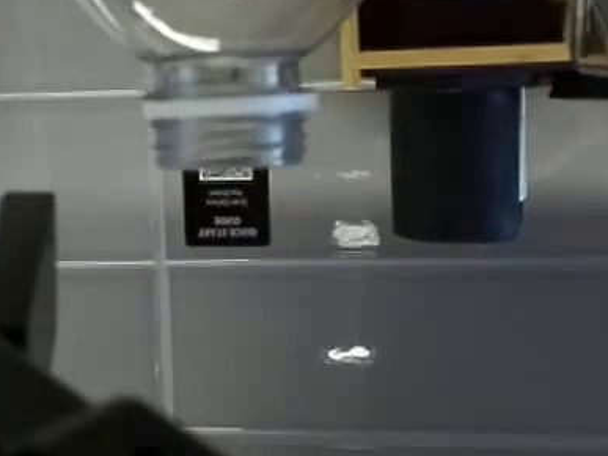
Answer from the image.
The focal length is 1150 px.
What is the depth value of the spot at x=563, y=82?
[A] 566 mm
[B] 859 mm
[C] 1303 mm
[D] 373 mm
[A] 566 mm
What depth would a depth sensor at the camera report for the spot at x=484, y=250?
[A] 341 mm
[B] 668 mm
[B] 668 mm
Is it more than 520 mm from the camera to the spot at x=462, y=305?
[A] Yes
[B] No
[A] Yes
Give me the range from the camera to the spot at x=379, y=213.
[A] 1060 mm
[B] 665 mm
[B] 665 mm
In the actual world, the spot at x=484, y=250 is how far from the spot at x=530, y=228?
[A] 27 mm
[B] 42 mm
[A] 27 mm
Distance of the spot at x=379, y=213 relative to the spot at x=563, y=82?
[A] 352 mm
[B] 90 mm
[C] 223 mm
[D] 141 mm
[D] 141 mm
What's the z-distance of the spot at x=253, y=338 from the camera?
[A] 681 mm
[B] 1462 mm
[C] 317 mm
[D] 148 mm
[A] 681 mm
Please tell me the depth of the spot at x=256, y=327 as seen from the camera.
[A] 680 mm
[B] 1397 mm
[A] 680 mm
